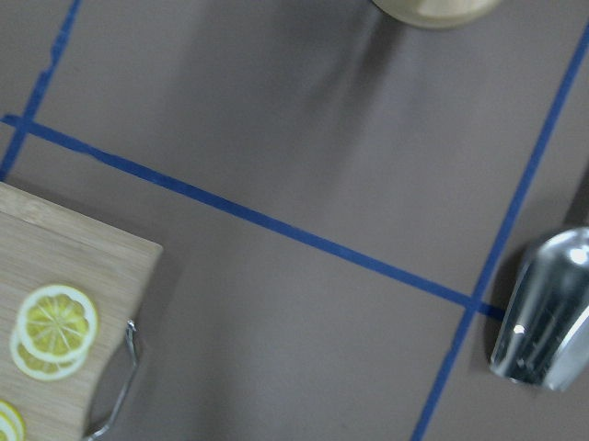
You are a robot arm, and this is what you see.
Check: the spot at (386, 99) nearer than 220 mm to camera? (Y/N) N
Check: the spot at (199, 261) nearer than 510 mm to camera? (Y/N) Y
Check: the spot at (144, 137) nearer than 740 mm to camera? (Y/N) Y
